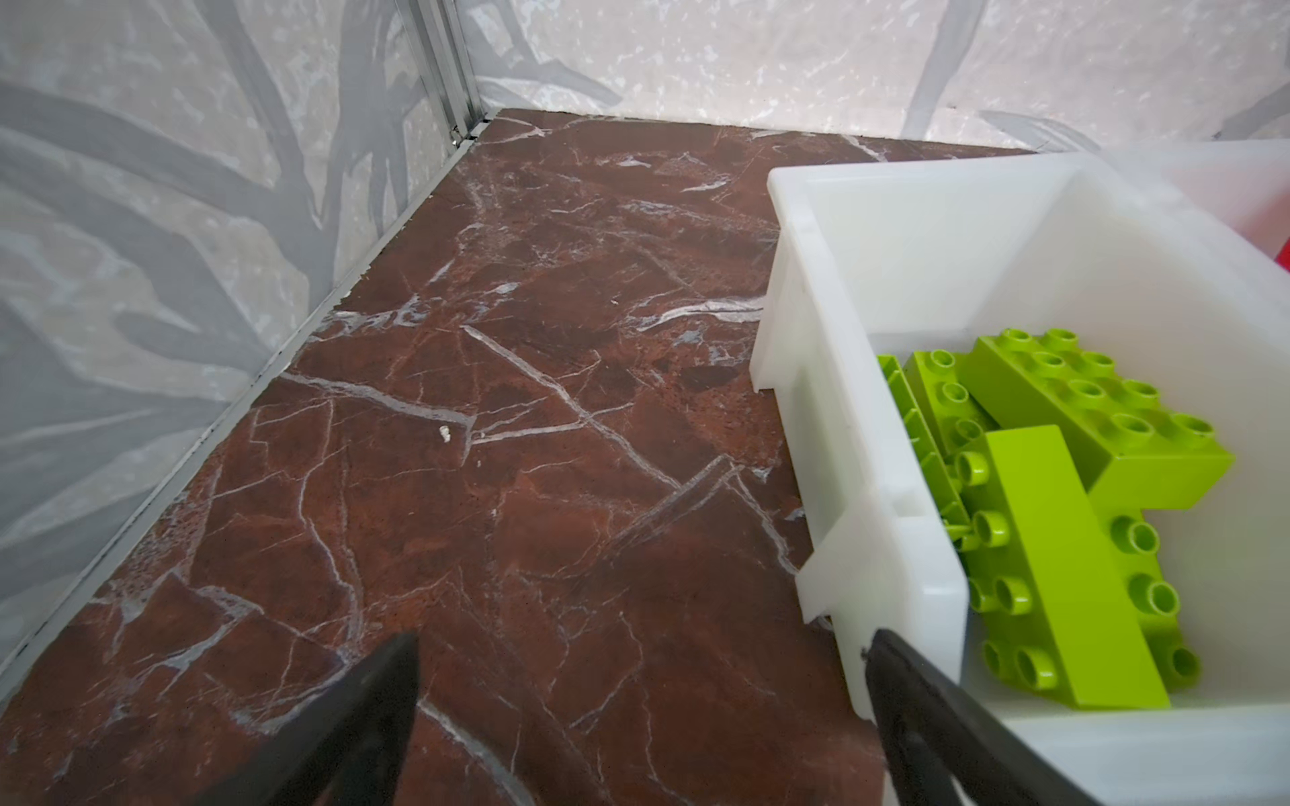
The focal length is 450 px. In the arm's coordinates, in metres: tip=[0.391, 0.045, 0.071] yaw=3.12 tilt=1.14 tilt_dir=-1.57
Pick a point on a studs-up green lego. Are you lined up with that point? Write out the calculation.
Studs-up green lego: at (956, 418)
Where the gripper would land if it went straight down: (647, 705)
Offset right in the image ≈ 0.119 m
Offset up in the image ≈ 0.082 m
Image right, in the arm's axes = (cos(yaw), sin(yaw)) = (cos(3.12), sin(3.12)) = (-1.000, 0.022)
Image up, in the arm's axes = (-sin(yaw), cos(yaw)) = (-0.022, -1.000)
Move = offset right × image right + offset up × image up = 0.119 × (-1.000, 0.022) + 0.082 × (-0.022, -1.000) = (-0.121, -0.079) m
Goal = tip + move = (0.391, 0.045) + (-0.121, -0.079) = (0.270, -0.034) m
Distance to move = √((-0.121)² + (-0.079)²) = 0.145 m
Lined up (within 0.02 m)? 0.145 ≥ 0.02, so no
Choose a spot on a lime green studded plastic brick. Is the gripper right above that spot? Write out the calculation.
Lime green studded plastic brick: at (1063, 647)
Where the gripper would land if it went straight down: (647, 705)
Offset right in the image ≈ 0.102 m
Offset up in the image ≈ 0.004 m
Image right, in the arm's axes = (cos(yaw), sin(yaw)) = (cos(3.12), sin(3.12)) = (-1.000, 0.022)
Image up, in the arm's axes = (-sin(yaw), cos(yaw)) = (-0.022, -1.000)
Move = offset right × image right + offset up × image up = 0.102 × (-1.000, 0.022) + 0.004 × (-0.022, -1.000) = (-0.102, -0.002) m
Goal = tip + move = (0.391, 0.045) + (-0.102, -0.002) = (0.289, 0.043) m
Distance to move = √((-0.102)² + (-0.002)²) = 0.102 m
Lined up (within 0.02 m)? 0.102 ≥ 0.02, so no
